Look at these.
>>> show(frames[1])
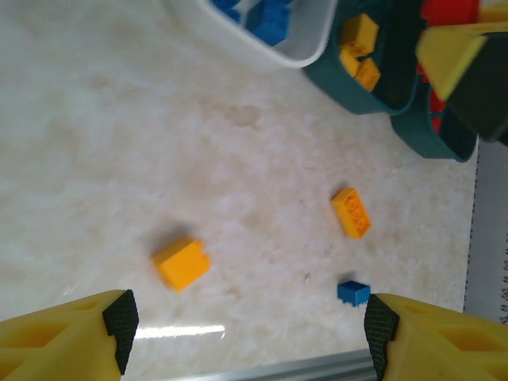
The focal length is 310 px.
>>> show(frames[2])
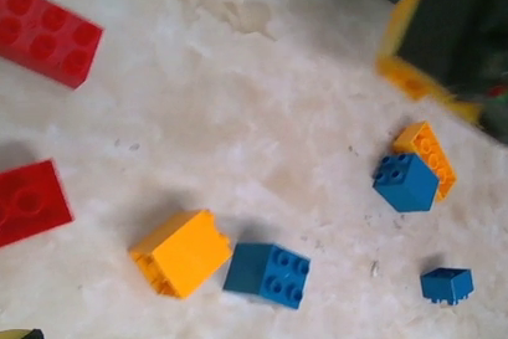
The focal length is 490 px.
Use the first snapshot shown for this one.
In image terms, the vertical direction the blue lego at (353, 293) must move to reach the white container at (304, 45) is up.
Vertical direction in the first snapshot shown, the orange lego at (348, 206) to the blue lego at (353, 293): down.
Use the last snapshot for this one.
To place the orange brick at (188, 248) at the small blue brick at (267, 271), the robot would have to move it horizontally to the right in the image.
